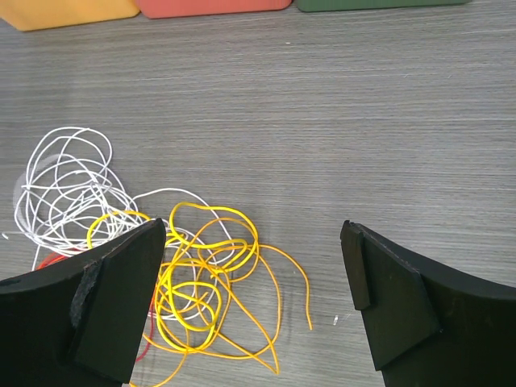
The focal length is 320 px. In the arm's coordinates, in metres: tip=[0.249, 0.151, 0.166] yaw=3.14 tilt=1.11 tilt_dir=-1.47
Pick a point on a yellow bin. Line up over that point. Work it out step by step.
Yellow bin: at (27, 15)
Where the gripper would land: (290, 249)
Gap right in the image: about -0.305 m
Gap up in the image: about 0.274 m
Image right, in the arm's axes = (cos(yaw), sin(yaw)) = (cos(3.14), sin(3.14)) = (-1.000, 0.002)
Image up, in the arm's axes = (-sin(yaw), cos(yaw)) = (-0.002, -1.000)
Move = gap right * image right + gap up * image up = -0.305 * (-1.000, 0.002) + 0.274 * (-0.002, -1.000) = (0.304, -0.275) m
Target = tip + move = (0.249, 0.151) + (0.304, -0.275) = (0.553, -0.124) m
Length of the move = sqrt(0.304^2 + (-0.275)^2) = 0.410 m
Lined up to begin with (within 0.02 m)? 0.410 >= 0.02, so no
